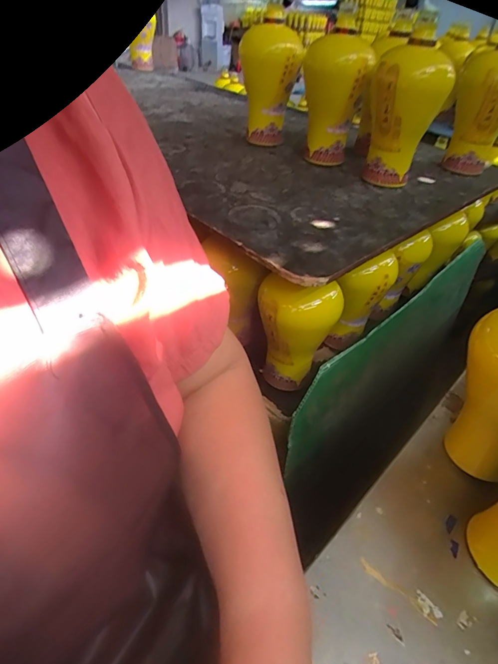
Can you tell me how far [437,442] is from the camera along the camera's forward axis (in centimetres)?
43.4

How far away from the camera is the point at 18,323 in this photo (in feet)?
0.589

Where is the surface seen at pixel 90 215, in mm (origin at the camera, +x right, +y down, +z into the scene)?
(-78, -57, 194)

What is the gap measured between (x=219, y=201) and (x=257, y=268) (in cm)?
10.0

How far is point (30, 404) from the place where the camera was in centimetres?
18.3

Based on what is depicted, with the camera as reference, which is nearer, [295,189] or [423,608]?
[423,608]

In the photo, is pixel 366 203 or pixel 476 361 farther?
pixel 366 203

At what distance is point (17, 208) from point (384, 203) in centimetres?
46.4

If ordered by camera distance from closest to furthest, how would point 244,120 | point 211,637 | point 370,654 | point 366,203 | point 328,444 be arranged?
1. point 370,654
2. point 211,637
3. point 366,203
4. point 328,444
5. point 244,120

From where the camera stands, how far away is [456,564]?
13.26 inches

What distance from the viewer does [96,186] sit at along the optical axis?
18.6 centimetres

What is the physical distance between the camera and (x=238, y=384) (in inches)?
13.16

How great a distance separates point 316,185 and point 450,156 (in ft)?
0.764

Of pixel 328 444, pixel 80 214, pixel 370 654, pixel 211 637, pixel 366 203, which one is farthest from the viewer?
pixel 328 444

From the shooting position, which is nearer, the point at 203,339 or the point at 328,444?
the point at 203,339

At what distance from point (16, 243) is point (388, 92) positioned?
1.536 ft

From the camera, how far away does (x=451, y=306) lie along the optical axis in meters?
0.771

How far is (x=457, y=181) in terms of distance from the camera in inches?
24.08

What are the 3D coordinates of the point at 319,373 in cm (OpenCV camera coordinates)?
(8.6, 5.0, 47.6)

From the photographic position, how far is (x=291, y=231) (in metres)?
0.458

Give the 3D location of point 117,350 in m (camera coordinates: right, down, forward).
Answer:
(-0.072, 0.010, 0.214)

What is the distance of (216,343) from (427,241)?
44.4 centimetres

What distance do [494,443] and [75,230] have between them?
0.388 meters
